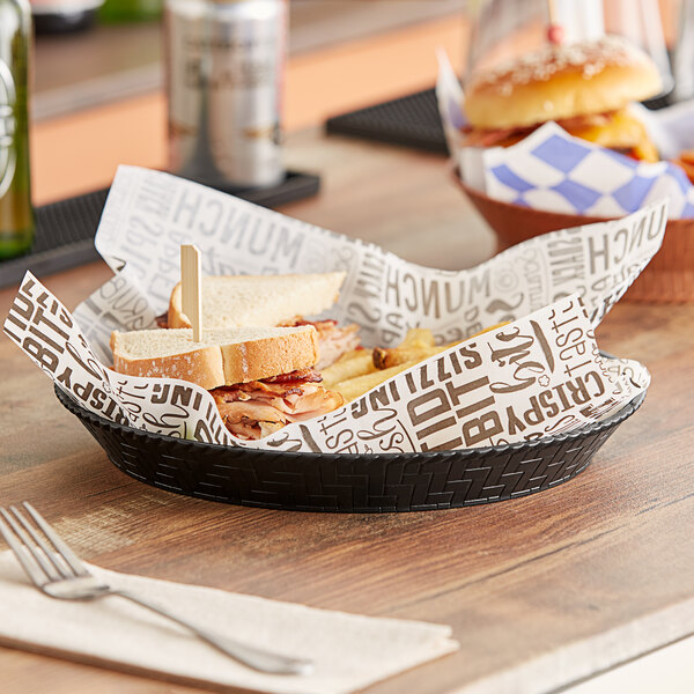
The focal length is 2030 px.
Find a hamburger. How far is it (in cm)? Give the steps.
Location: (566, 96)
Edge pixels: (466, 103), (661, 89)
Size in pixels = √((661 - 466)² + (103 - 89)²) = 196 px
True size ≈ 10.7 cm
Distance = focal length × true size / size in pixels = 2030 × 10.7 / 196 = 110.8 cm
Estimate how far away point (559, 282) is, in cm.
91.5
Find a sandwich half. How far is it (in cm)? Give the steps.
Location: (236, 373)
Edge pixels: (111, 342), (342, 398)
Size in pixels = √((342 - 111)² + (398 - 342)²) = 238 px
True size ≈ 9.5 cm
Distance = focal length × true size / size in pixels = 2030 × 9.5 / 238 = 81.0 cm
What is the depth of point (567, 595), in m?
0.740
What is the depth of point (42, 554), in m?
0.746
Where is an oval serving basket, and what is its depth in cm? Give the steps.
Location: (347, 471)
Edge pixels: (111, 462), (578, 471)
Size in pixels = √((578 - 111)² + (471 - 462)²) = 467 px
True size ≈ 18.1 cm
Distance = focal length × true size / size in pixels = 2030 × 18.1 / 467 = 78.7 cm
